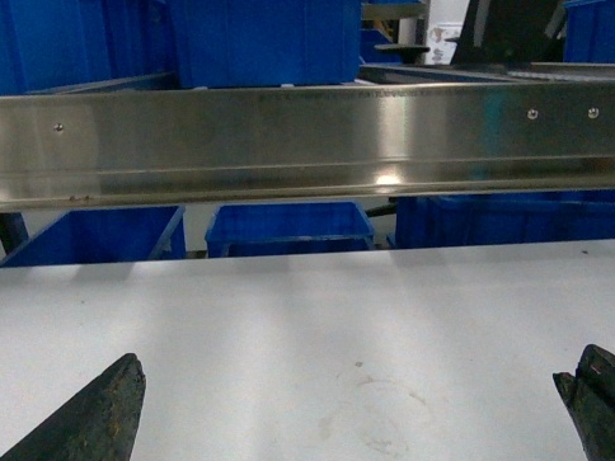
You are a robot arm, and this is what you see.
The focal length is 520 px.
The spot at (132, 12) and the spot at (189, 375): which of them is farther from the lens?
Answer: the spot at (132, 12)
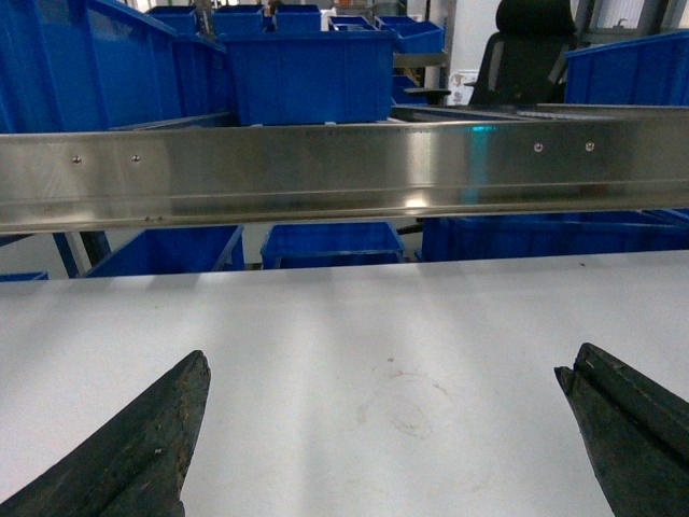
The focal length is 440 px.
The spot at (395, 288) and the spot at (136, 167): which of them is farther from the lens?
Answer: the spot at (395, 288)
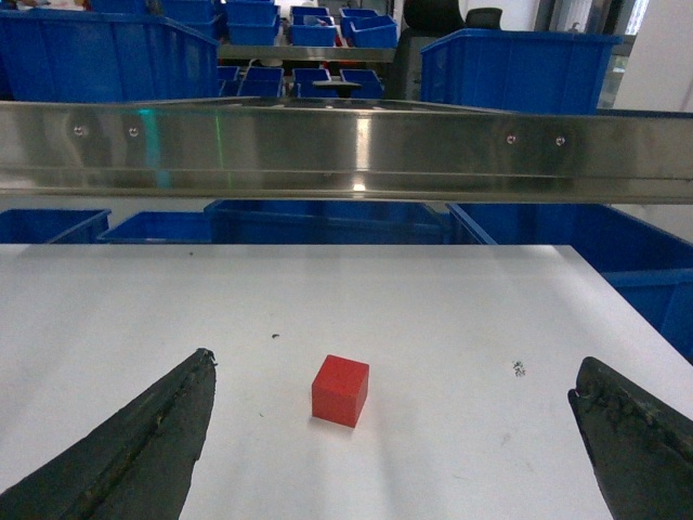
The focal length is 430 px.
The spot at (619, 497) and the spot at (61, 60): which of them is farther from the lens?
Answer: the spot at (61, 60)
